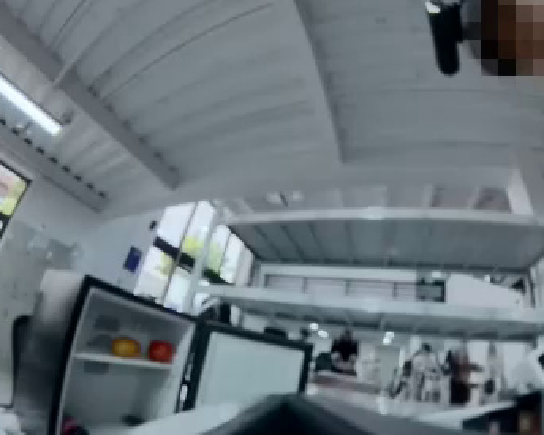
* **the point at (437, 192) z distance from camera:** 9.8 feet
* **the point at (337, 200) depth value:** 12.1 feet
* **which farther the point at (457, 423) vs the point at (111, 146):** the point at (111, 146)
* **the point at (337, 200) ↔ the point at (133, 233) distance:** 12.1 feet
